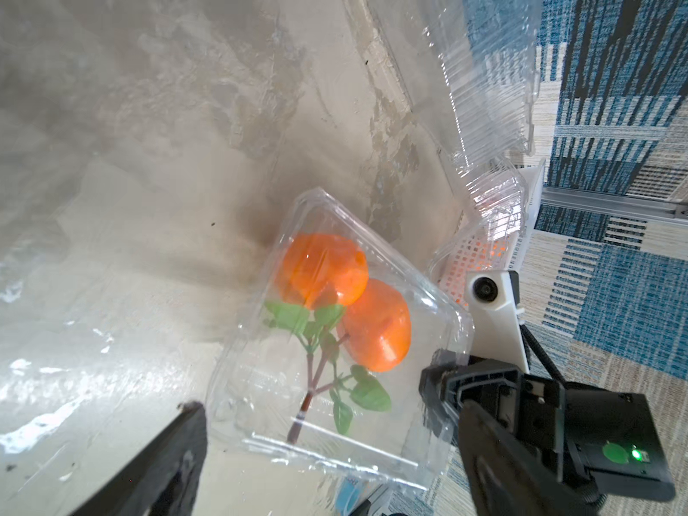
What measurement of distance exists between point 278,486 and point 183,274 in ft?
0.864

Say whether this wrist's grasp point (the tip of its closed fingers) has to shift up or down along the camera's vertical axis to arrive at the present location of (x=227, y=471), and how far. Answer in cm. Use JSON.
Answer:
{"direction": "down", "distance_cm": 11.7}

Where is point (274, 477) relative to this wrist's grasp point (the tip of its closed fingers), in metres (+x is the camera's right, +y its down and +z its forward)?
(-0.069, 0.163, 0.203)

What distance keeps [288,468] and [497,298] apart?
0.272 metres

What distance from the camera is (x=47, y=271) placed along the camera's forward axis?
117 mm

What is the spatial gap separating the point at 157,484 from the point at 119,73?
14.2 cm

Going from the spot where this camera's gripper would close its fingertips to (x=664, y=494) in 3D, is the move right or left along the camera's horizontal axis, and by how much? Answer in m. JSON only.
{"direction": "right", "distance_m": 0.222}

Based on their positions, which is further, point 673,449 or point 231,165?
point 673,449

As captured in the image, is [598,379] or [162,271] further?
[598,379]

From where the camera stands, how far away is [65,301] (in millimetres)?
125

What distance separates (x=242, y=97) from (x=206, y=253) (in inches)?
3.43

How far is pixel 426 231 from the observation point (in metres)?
0.447

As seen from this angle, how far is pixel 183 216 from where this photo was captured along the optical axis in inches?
6.06

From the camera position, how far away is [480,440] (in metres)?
0.088

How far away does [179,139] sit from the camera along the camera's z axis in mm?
142

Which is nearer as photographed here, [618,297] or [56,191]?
[56,191]

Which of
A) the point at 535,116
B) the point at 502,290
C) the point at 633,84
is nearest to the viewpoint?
the point at 502,290

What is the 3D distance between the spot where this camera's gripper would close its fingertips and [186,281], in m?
0.118

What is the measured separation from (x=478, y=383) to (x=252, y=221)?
7.48 inches

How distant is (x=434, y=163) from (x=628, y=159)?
43.2cm

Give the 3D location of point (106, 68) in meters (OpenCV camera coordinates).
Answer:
(-0.098, -0.073, 0.113)

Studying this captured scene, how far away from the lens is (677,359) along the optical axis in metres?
0.573

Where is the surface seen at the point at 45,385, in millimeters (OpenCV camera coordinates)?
(-136, 54, 128)

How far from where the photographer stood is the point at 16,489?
13.0 centimetres

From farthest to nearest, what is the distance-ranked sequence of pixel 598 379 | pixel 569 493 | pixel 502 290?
pixel 598 379
pixel 502 290
pixel 569 493

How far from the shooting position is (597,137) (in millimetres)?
528

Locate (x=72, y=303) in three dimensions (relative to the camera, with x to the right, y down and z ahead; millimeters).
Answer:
(-123, 19, 127)
